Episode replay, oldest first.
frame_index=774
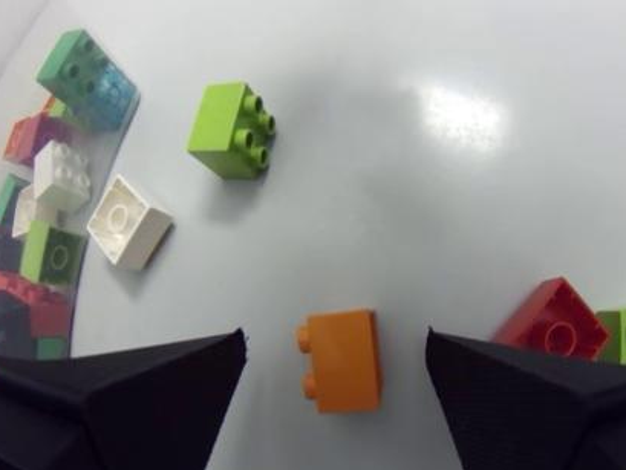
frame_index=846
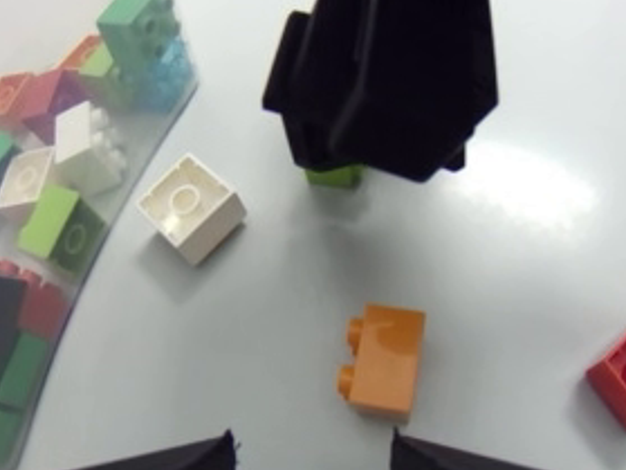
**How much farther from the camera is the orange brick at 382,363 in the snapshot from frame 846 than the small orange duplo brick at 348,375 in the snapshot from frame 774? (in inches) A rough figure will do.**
2 inches

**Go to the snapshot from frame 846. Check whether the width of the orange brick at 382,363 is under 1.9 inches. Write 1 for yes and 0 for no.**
1

